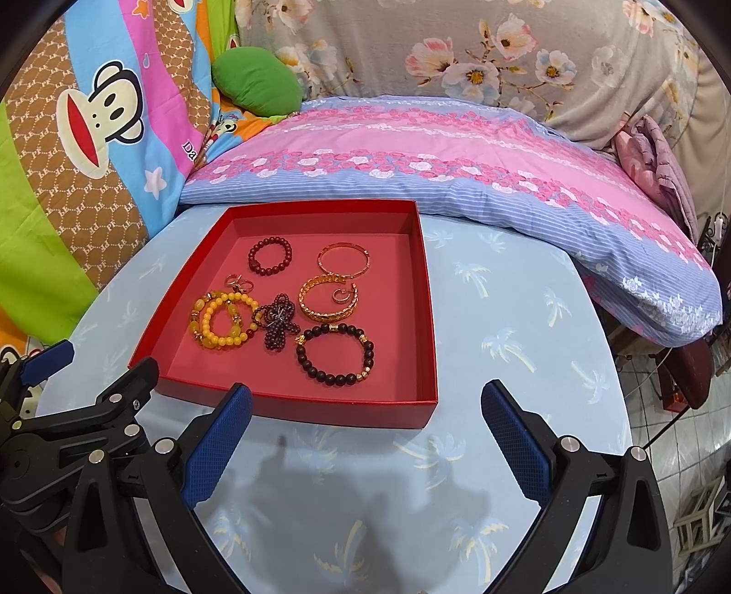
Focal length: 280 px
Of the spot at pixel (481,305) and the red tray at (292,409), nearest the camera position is the red tray at (292,409).
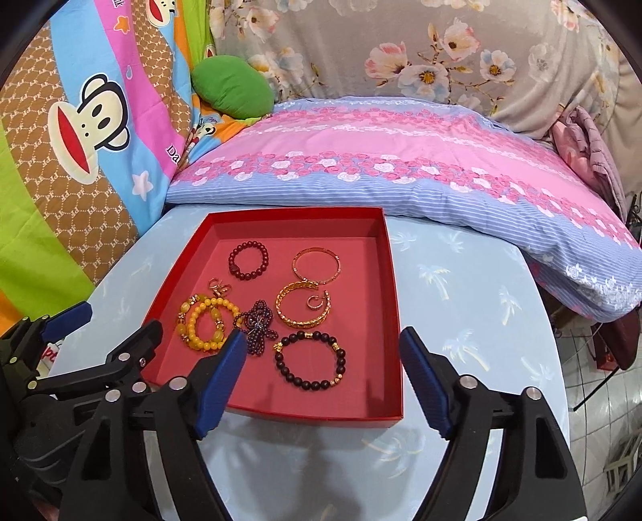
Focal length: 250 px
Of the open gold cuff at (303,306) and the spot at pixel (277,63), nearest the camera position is the open gold cuff at (303,306).
